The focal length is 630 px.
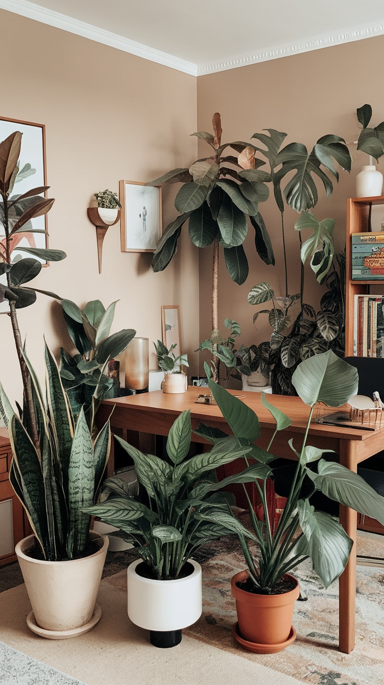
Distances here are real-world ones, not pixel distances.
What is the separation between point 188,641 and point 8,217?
1.87 metres

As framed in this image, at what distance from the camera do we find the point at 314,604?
108 inches

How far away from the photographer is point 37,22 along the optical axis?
137 inches

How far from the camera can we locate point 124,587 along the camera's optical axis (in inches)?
114

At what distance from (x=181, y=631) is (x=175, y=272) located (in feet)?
8.67

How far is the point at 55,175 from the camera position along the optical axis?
3.61m

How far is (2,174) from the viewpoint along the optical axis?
2.21 metres

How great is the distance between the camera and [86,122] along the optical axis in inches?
149

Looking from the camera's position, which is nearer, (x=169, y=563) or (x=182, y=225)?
(x=169, y=563)

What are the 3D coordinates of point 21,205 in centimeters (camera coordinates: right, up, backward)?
(-68, 55, -251)

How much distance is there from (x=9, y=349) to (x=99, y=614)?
4.88 ft

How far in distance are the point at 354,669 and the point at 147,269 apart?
2.78 metres

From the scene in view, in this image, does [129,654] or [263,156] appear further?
[263,156]

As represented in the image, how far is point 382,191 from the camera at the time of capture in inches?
148

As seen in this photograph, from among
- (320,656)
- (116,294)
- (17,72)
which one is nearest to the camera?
(320,656)

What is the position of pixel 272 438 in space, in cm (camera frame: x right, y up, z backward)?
(30, -36, -233)

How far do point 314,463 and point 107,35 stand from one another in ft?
9.33

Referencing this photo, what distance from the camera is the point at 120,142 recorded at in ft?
13.2

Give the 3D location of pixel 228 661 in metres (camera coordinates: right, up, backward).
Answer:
(0.13, -1.17, -2.29)

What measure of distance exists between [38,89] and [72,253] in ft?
3.04

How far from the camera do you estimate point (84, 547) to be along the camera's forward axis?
2.55 meters

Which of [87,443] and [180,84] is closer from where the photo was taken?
[87,443]

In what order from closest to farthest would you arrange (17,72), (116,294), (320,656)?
(320,656), (17,72), (116,294)
